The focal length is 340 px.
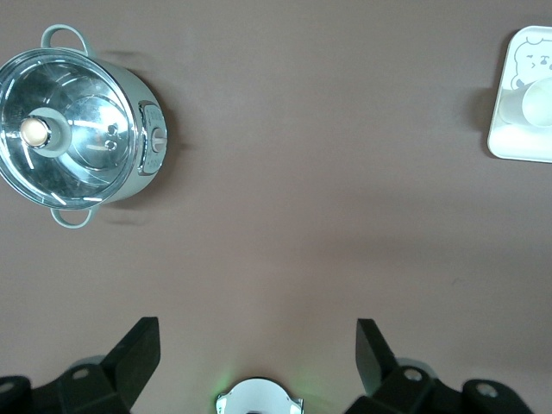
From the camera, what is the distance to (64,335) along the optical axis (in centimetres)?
73.2

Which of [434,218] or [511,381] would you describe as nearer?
[434,218]

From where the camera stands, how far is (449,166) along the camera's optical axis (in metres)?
0.620

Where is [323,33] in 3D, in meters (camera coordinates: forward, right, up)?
(0.583, 0.078, 0.312)

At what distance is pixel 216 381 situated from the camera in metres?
0.737

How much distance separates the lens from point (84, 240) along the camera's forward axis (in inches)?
26.93

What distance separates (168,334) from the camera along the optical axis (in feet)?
2.358

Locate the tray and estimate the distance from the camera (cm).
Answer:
[517,145], 59.8 cm

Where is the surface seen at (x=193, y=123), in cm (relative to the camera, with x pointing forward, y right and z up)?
(62.6, -16.0, 16.3)

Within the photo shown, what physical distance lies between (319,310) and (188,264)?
286 millimetres

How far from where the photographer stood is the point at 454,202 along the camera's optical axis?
0.633 meters

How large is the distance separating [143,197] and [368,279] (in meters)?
0.477

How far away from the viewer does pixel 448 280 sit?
2.180 ft

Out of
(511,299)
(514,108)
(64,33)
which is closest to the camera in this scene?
(514,108)

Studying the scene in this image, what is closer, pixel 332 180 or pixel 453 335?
pixel 332 180

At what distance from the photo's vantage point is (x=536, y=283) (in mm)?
657

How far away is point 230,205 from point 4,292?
53.5 centimetres

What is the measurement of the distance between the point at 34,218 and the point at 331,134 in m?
0.622
